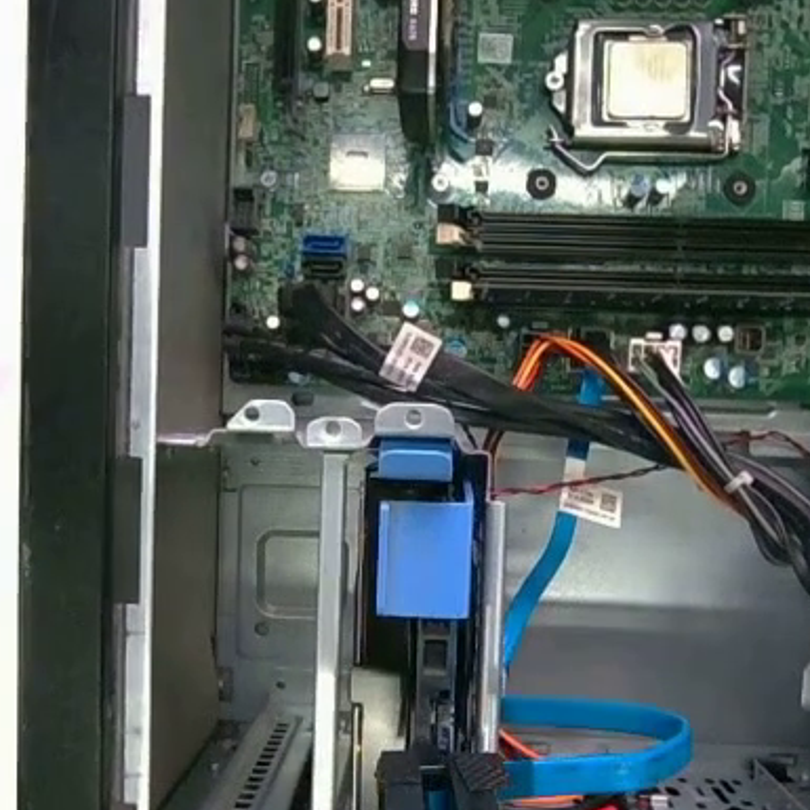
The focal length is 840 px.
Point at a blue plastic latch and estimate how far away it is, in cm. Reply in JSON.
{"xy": [421, 533], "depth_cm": 18.7}
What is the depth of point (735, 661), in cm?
34.1
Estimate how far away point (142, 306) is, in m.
0.177
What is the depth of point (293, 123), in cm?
32.4
